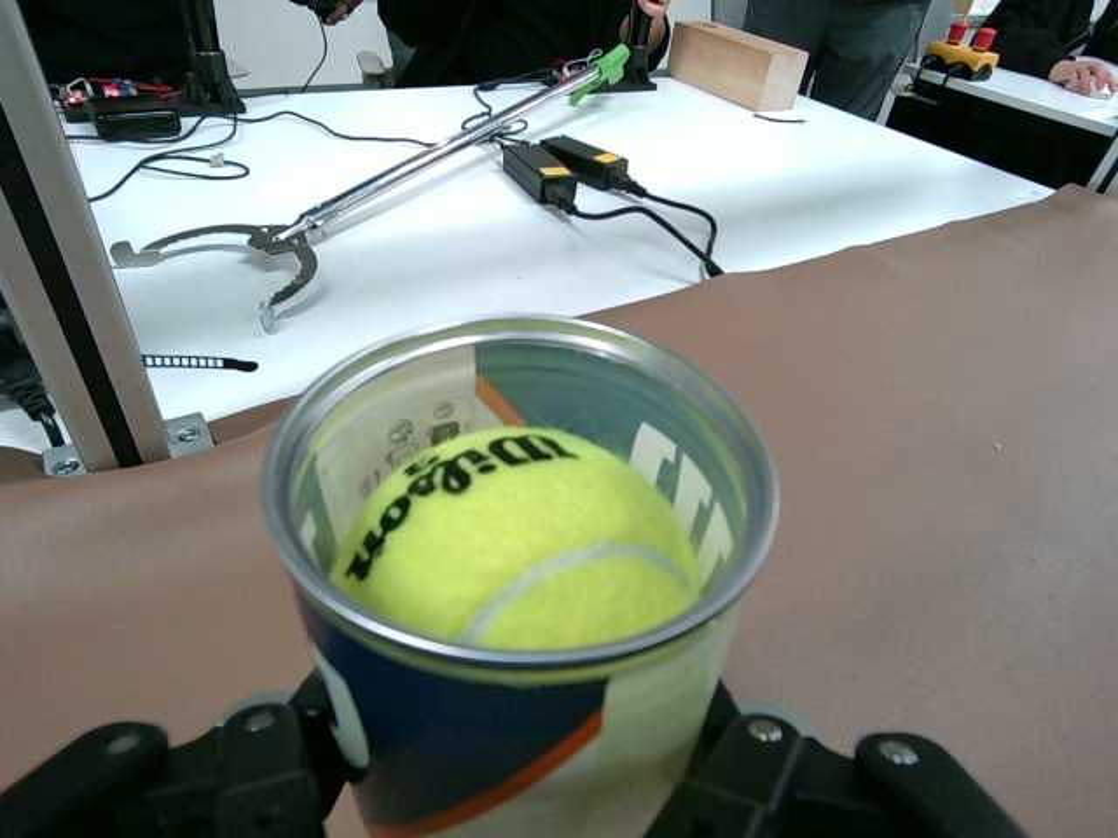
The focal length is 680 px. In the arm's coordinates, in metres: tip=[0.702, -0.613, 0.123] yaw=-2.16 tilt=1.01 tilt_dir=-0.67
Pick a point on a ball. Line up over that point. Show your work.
Ball: at (526, 543)
Going straight down, the gripper lands at: (522, 682)
Gap right in the picture ~ -0.004 m
Gap up in the picture ~ -0.009 m (measured in the arm's xy plane; from this camera angle, the point appears above the landing spot)
Picture right, in the arm's axes = (cos(yaw), sin(yaw)) = (cos(-2.16), sin(-2.16)) = (-0.556, -0.831)
Picture up, in the arm's axes = (-sin(yaw), cos(yaw)) = (0.831, -0.556)
Move = gap right * picture right + gap up * picture up = -0.004 * (-0.556, -0.831) + (-0.009) * (0.831, -0.556) = (-0.005, 0.008) m
Target = tip + move = (0.702, -0.613) + (-0.005, 0.008) = (0.697, -0.605) m
Distance to move = sqrt((-0.005)**2 + 0.008**2) = 0.009 m
Already lined up (within 0.02 m)? 0.009 < 0.02, so yes
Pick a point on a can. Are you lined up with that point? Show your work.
Can: at (526, 700)
Going straight down, the gripper lands at: (522, 682)
Gap right in the picture ~ -0.003 m
Gap up in the picture ~ -0.043 m
Picture right, in the arm's axes = (cos(yaw), sin(yaw)) = (cos(-2.16), sin(-2.16)) = (-0.556, -0.831)
Picture up, in the arm's axes = (-sin(yaw), cos(yaw)) = (0.831, -0.556)
Move = gap right * picture right + gap up * picture up = -0.003 * (-0.556, -0.831) + (-0.043) * (0.831, -0.556) = (-0.034, 0.026) m
Target = tip + move = (0.702, -0.613) + (-0.034, 0.026) = (0.668, -0.587) m
Distance to move = sqrt((-0.034)**2 + 0.026**2) = 0.043 m
Lined up (within 0.02 m)? 0.043 >= 0.02, so no
